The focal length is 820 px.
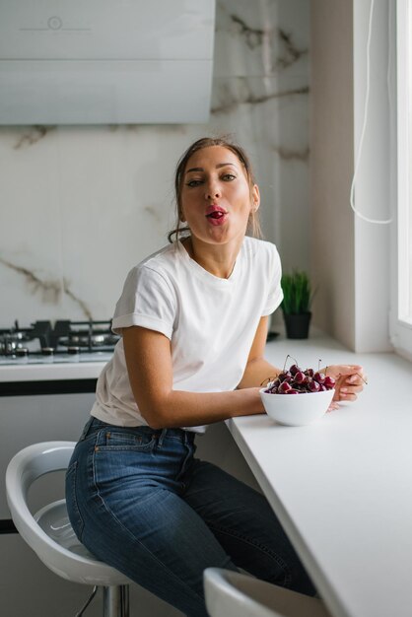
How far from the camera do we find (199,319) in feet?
4.96

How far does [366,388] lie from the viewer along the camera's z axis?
1669 millimetres

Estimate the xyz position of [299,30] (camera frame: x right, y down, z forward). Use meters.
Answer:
(0.29, -0.86, 2.54)

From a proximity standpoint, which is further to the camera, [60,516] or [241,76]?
[241,76]

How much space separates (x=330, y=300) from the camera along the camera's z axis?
2.39 meters

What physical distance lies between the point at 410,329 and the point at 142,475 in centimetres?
83

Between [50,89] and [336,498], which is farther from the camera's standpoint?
[50,89]

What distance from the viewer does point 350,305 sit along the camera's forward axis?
217 centimetres

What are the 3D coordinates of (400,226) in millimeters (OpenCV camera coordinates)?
(476, -201, 2010)

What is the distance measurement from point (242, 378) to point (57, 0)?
1209 millimetres

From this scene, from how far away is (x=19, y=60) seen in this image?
7.46ft

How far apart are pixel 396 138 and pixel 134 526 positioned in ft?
3.91

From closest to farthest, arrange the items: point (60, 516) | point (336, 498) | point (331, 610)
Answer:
point (331, 610) < point (336, 498) < point (60, 516)

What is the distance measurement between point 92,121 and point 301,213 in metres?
0.71

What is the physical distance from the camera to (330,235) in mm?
2342

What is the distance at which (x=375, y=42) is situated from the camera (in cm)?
201

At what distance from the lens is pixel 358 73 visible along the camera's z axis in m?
2.03

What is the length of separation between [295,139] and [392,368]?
3.15 feet

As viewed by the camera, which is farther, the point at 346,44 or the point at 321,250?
the point at 321,250

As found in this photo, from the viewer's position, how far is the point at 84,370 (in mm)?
1986

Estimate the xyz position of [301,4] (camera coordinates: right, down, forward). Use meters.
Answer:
(0.29, -0.94, 2.53)

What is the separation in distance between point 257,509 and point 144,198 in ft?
4.28

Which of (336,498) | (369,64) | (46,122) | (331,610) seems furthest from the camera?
(46,122)
